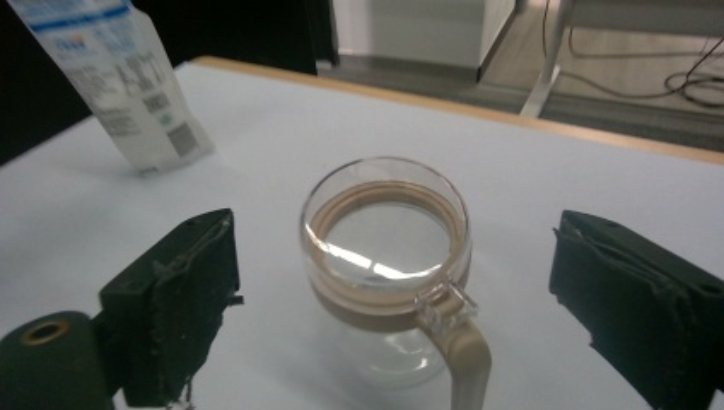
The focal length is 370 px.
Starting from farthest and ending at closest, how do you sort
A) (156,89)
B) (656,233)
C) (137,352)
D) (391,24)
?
(391,24), (156,89), (656,233), (137,352)

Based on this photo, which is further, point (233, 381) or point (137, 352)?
point (233, 381)

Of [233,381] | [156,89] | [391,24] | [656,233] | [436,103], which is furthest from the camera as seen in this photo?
[391,24]

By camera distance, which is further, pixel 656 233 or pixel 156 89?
pixel 156 89

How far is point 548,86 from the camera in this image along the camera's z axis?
156.2 cm

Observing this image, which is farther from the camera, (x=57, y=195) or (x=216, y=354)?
(x=57, y=195)

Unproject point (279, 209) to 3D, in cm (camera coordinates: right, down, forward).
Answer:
(-7.3, 0.3, 33.4)

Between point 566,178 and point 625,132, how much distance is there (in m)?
1.340

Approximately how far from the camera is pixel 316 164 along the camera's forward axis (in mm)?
372

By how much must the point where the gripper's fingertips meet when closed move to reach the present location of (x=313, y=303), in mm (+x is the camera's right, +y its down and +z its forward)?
(-43, 61, 152)

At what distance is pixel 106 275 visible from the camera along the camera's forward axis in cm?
29.9

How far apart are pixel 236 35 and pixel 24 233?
94.0 centimetres

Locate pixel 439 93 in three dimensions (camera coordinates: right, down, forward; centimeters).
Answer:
(35.3, -50.4, 165.4)

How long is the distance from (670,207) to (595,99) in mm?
1500

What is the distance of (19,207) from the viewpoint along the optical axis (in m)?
0.366

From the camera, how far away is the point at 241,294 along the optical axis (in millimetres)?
275

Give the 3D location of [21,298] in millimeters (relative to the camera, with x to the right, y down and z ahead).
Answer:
(-269, 73, 291)

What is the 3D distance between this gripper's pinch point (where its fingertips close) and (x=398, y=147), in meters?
0.275

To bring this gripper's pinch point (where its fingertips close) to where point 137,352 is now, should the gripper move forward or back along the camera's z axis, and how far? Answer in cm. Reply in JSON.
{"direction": "back", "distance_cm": 4.8}

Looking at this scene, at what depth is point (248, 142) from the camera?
1.346 ft

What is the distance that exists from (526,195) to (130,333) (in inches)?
12.21

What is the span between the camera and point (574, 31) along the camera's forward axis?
6.434 ft

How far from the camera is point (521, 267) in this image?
0.266m

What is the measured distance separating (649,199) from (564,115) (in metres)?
1.353

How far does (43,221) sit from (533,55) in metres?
2.032

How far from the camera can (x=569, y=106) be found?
1.508m

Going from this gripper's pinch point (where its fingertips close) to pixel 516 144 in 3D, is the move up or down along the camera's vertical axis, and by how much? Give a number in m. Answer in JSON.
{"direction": "up", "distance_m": 0.068}
